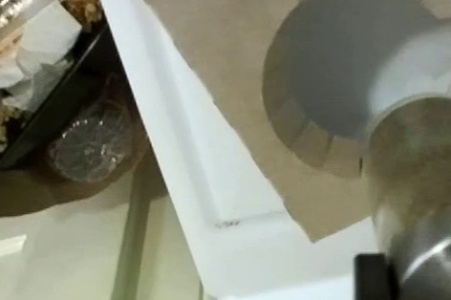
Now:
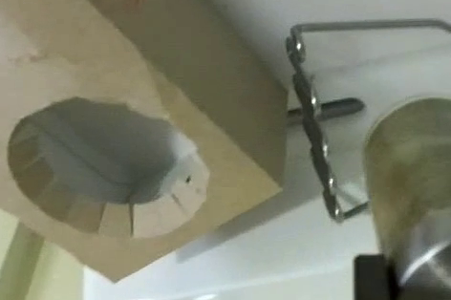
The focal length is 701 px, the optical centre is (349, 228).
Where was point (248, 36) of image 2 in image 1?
hidden
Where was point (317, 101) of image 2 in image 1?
out of view
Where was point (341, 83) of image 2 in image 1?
out of view
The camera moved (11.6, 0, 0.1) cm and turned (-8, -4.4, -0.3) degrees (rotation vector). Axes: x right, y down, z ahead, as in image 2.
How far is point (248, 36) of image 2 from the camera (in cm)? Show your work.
Match in image 1: hidden, so can't triangulate
Depth ≈ 34.8 cm
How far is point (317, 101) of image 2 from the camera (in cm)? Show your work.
Match in image 1: out of view, so can't triangulate
Depth ≈ 36.8 cm
